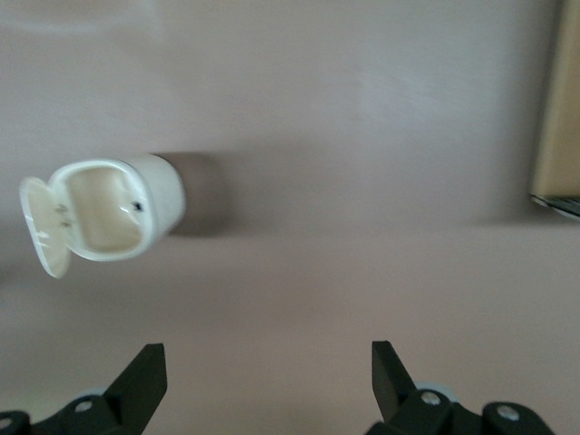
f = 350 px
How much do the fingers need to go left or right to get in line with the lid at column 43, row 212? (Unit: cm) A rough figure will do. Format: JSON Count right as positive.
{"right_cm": -28}

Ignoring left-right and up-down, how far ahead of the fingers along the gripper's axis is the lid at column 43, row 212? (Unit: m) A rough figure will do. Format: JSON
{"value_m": 0.25}

